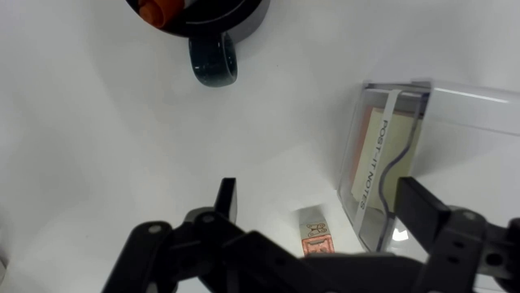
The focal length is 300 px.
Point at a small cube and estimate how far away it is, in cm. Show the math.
Position in the image: (317, 238)
Edge pixels: (301, 241), (331, 235)
Size in pixels = sqrt((331 - 301)**2 + (241 - 235)**2) = 31 px
True size ~ 2.9 cm
Depth = focal length * true size / size in pixels = 300 * 2.9 / 31 = 28.1 cm
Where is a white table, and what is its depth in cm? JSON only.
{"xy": [134, 162], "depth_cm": 31.5}
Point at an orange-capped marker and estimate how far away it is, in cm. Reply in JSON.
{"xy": [160, 11], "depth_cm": 17.5}
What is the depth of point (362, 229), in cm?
20.4
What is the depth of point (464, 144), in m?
0.158
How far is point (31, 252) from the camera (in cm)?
34.6
